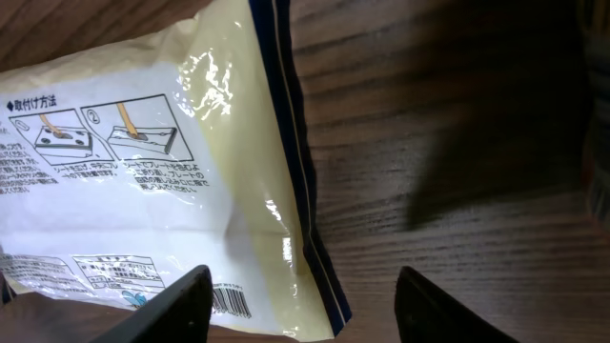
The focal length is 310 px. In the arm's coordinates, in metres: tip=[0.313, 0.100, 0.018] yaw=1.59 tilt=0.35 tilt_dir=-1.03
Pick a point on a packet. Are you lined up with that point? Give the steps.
Packet: at (157, 184)
Spot straight below the gripper: (307, 267)
Offset right in the picture ≈ -0.051 m
Offset up in the picture ≈ 0.022 m
Picture right, in the arm's axes = (cos(yaw), sin(yaw)) = (cos(1.59), sin(1.59)) = (-0.019, 1.000)
Picture up, in the arm's axes = (-sin(yaw), cos(yaw)) = (-1.000, -0.019)
Move = offset right * picture right + offset up * picture up = -0.051 * (-0.019, 1.000) + 0.022 * (-1.000, -0.019) = (-0.021, -0.051) m
Goal = tip + move = (0.313, 0.100) + (-0.021, -0.051) = (0.292, 0.049) m
Distance to move = sqrt((-0.021)^2 + (-0.051)^2) = 0.055 m
Lined up (within 0.02 m)? 0.055 >= 0.02, so no
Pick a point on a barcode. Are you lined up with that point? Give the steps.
Barcode: at (230, 304)
Spot straight below the gripper: (307, 267)
Offset right in the picture ≈ -0.029 m
Offset up in the picture ≈ -0.027 m
Picture right, in the arm's axes = (cos(yaw), sin(yaw)) = (cos(1.59), sin(1.59)) = (-0.019, 1.000)
Picture up, in the arm's axes = (-sin(yaw), cos(yaw)) = (-1.000, -0.019)
Move = offset right * picture right + offset up * picture up = -0.029 * (-0.019, 1.000) + (-0.027) * (-1.000, -0.019) = (0.028, -0.028) m
Goal = tip + move = (0.313, 0.100) + (0.028, -0.028) = (0.341, 0.072) m
Distance to move = sqrt(0.028^2 + (-0.028)^2) = 0.040 m
Lined up (within 0.02 m)? 0.040 >= 0.02, so no
